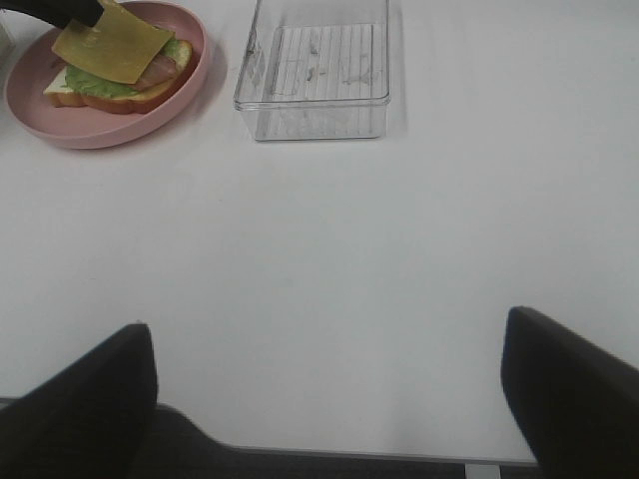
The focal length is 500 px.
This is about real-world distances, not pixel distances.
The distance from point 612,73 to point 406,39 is 192mm.
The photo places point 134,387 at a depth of 108mm.
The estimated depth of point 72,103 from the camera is 496mm.
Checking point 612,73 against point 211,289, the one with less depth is point 211,289.
